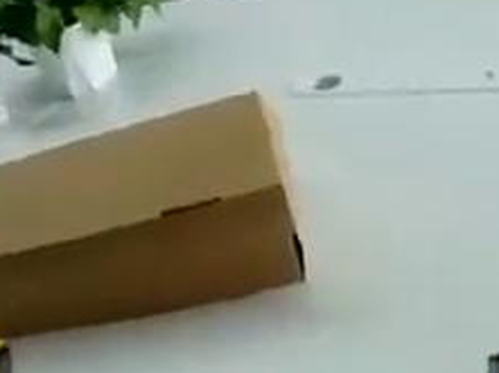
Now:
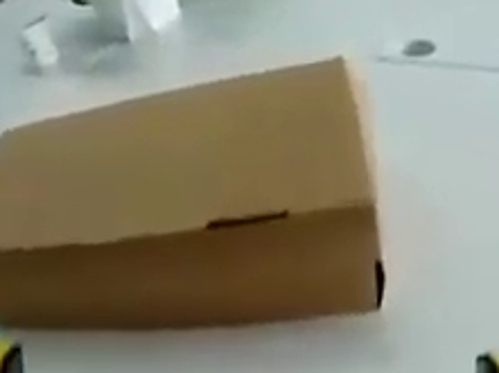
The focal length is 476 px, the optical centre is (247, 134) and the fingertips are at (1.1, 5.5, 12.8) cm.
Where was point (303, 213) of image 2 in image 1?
[232, 198]
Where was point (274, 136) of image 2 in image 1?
[206, 150]
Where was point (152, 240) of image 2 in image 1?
[119, 232]
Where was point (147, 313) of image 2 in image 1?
[113, 305]
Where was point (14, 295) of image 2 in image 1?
[2, 300]
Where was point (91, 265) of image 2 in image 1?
[67, 263]
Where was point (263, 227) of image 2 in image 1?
[202, 212]
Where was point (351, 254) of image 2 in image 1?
[272, 231]
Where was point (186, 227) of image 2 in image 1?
[145, 217]
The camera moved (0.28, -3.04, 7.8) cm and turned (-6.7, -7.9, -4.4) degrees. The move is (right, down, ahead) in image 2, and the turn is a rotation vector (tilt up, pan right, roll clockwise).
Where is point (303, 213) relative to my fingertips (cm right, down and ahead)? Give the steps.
Same point in image 1: (232, 198)
Lens distortion: small
Corrected for the turn = (232, 198) rotated by (6.7, 7.9, 4.4) degrees = (295, 143)
Parallax in y = 143 − 213 = -70 px
Pixels from centre = 143 − 134 = 9 px
Depth = (focal length × move down − pixels from centre × move ahead) ÷ parallax = (476 × (-3.04) − 9 × 7.8) ÷ (-70) = (-1447.04 − 70.2) ÷ (-70) = -1517.24 ÷ (-70) = 21.7 cm
Right of the camera = (x − centre x) × depth ÷ focal length = (303 − 247) × 21.7 ÷ 476 = 2.6 cm
Down from the camera = (y − centre y) × depth ÷ focal length = (213 − 134) × 21.7 ÷ 476 = 3.6 cm
Offset = (right, down, depth) − fingertips = (2.6, 3.6, 21.7) − (1.1, 5.5, 12.8) = (1.5, -1.9, 8.9) cm
Is that point where the fingertips would close? no
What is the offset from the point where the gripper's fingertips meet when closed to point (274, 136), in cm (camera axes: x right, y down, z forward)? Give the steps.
Same point in image 1: (206, 150)
Lens distortion: small
Corrected for the turn = (206, 150) rotated by (6.7, 7.9, 4.4) degrees = (273, 94)
Parallax in y = 94 − 136 = -42 px
Pixels from centre = 94 − 134 = -40 px
Depth = (focal length × move down − pixels from centre × move ahead) ÷ parallax = (476 × (-3.04) − (-40) × 7.8) ÷ (-42) = (-1447.04 − (-312)) ÷ (-42) = -1135.04 ÷ (-42) = 27.0 cm
Right of the camera = (x − centre x) × depth ÷ focal length = (274 − 247) × 27.0 ÷ 476 = 1.5 cm
Down from the camera = (y − centre y) × depth ÷ focal length = (136 − 134) × 27.0 ÷ 476 = 0.1 cm
Offset = (right, down, depth) − fingertips = (1.5, 0.1, 27.0) − (1.1, 5.5, 12.8) = (0.4, -5.4, 14.2) cm
Is that point where the fingertips would close? no
